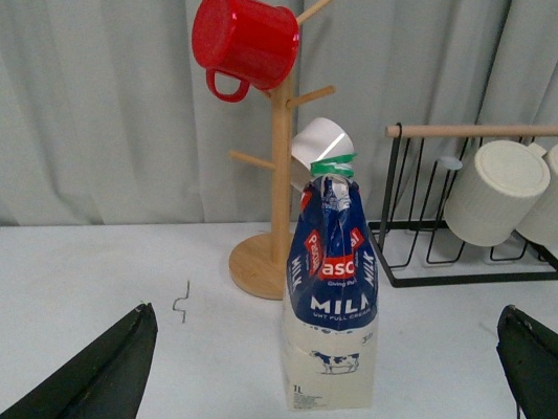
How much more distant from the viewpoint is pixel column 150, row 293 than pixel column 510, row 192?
I'd say 3.3in.
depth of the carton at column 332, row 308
I'd estimate 10.8in.
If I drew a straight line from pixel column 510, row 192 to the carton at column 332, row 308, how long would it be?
Just about 9.6in.
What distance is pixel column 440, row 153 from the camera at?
Maybe 21.2in.
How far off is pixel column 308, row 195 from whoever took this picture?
About 12.7in from the camera.
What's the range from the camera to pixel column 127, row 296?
Estimated at 19.0in.
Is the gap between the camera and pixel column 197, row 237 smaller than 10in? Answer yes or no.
no
